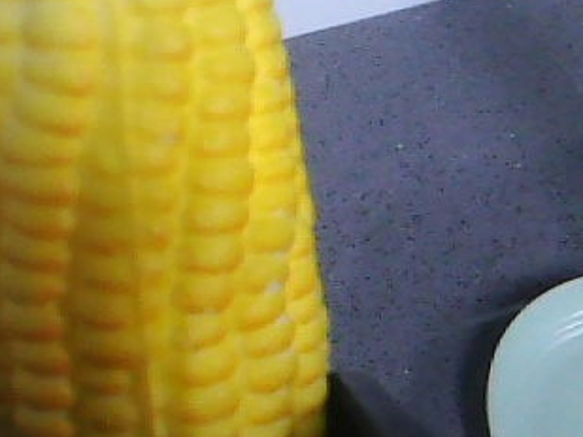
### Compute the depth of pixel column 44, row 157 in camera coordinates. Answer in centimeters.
8.7

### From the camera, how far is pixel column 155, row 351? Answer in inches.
3.6

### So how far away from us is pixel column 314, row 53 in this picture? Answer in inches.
24.1

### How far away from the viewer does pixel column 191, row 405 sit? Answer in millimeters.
94

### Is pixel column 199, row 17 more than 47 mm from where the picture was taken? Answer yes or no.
yes

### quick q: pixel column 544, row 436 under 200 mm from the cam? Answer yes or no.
no

